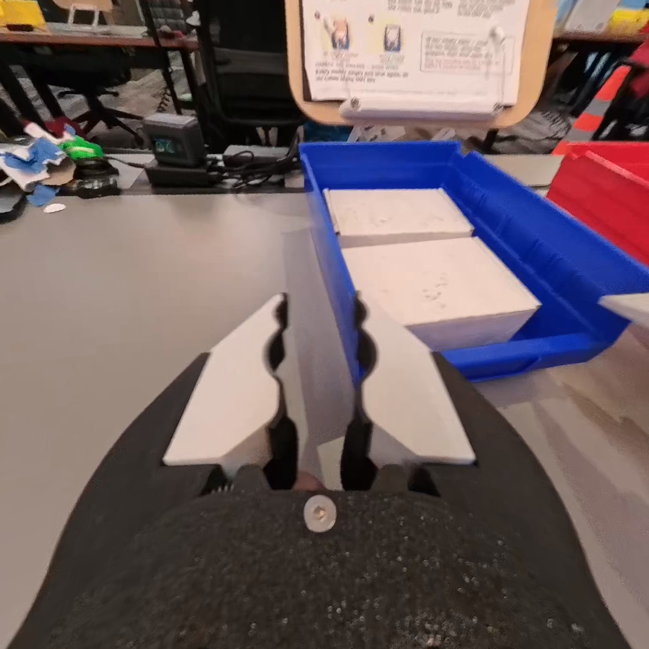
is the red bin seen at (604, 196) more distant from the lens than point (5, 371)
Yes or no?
Yes
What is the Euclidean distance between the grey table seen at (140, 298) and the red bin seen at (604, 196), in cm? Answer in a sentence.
In the real scene, the grey table seen at (140, 298) and the red bin seen at (604, 196) are separated by 54.5 centimeters, point to point.
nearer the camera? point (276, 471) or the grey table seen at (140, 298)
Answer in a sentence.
Between point (276, 471) and the grey table seen at (140, 298), the lens is nearest to point (276, 471).
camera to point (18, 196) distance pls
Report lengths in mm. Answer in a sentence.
The camera is separated from point (18, 196) by 400 millimeters.
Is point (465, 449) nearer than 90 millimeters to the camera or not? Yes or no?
Yes
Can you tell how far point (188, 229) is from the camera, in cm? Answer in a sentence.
Looking through the camera, point (188, 229) is about 38.0 centimeters away.
